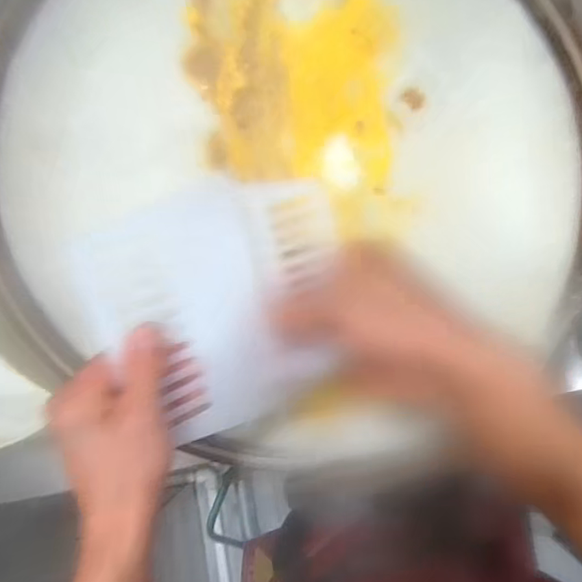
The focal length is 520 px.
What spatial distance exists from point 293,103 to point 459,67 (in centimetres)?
17.9

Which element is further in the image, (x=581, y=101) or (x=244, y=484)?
(x=244, y=484)

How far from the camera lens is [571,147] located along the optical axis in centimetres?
50.8

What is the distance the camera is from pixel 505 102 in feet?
1.733

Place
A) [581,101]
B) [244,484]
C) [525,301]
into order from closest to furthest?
[525,301]
[581,101]
[244,484]

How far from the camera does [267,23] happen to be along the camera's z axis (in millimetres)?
577

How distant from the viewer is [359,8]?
22.78 inches

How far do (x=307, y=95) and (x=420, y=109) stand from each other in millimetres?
119

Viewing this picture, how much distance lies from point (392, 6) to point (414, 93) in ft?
0.322

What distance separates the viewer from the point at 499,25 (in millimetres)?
543

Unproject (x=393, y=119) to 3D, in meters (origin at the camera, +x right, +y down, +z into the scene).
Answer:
(0.114, -0.178, 0.553)

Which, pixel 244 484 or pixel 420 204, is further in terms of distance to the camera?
pixel 244 484

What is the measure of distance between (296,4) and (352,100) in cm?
11.7

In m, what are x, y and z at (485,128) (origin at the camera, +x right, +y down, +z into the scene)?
(0.207, -0.168, 0.529)

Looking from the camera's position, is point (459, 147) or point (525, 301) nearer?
point (525, 301)

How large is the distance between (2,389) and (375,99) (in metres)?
0.524

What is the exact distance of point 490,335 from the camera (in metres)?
0.467

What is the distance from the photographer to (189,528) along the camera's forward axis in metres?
1.200

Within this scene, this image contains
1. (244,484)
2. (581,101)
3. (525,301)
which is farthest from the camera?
(244,484)

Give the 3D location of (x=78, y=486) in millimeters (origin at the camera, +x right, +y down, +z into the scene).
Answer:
(-118, 115, 321)

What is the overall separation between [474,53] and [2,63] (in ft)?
1.513

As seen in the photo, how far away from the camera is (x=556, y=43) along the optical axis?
534mm

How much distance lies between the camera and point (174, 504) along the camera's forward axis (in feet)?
3.974
